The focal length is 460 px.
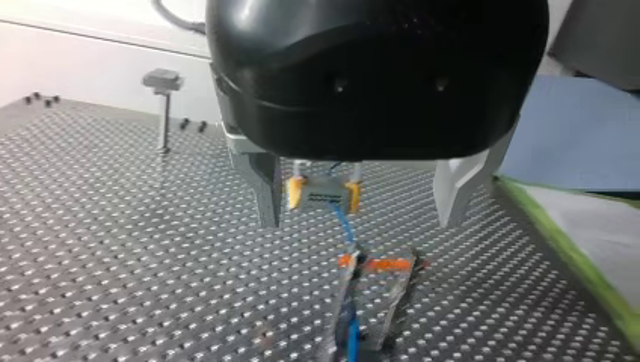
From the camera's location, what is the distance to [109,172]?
0.563 m

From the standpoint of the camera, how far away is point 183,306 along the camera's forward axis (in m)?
0.375

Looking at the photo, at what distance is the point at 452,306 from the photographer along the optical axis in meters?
0.449

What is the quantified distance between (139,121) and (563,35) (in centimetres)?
121.3

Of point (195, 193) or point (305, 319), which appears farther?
point (195, 193)

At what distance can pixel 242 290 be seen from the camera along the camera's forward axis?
40.9cm

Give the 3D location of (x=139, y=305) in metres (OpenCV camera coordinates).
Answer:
(-0.149, 0.088, 0.370)

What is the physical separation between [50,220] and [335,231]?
11.60 inches

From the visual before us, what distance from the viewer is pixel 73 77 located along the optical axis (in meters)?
1.206

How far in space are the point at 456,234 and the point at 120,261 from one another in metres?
0.401

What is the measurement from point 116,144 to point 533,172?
2.514 ft

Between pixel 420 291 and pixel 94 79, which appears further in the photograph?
pixel 94 79

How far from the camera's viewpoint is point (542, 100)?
1.147m

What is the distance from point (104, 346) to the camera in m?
0.325

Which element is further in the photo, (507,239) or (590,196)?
(590,196)

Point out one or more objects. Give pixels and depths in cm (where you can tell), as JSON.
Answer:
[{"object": "orange-marked clip", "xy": [376, 264]}, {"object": "cable", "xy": [344, 225]}, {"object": "connector", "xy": [325, 195], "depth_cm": 40.6}]

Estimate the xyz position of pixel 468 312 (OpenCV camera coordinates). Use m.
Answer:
(0.139, 0.114, 0.446)

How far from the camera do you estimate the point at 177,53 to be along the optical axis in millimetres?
1190
